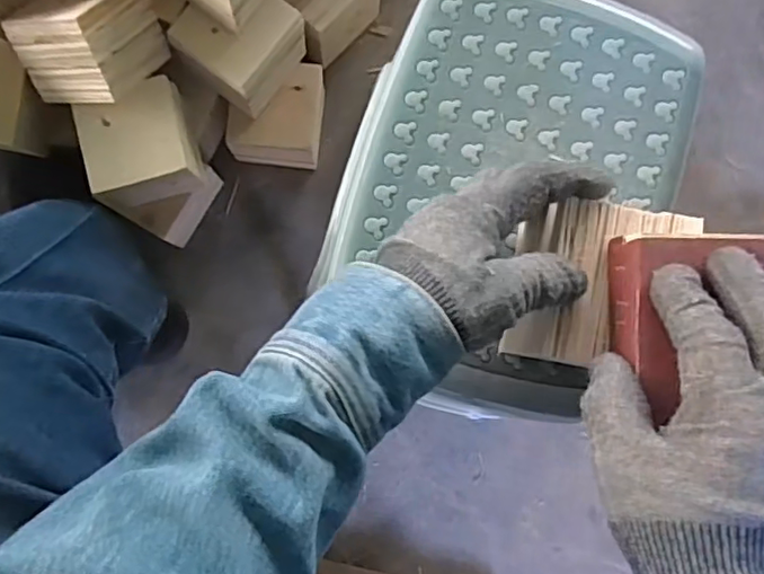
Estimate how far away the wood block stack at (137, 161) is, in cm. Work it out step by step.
Endpoints: (114, 102), (184, 246)
Actual size ~ 16.9 cm
Size in the image = sqrt((184 - 114)**2 + (246 - 102)**2) = 160 px
Focal length ~ 650 px
Depth = focal length * actual size / size in the image = 650 * 16.9 / 160 = 68.7 cm
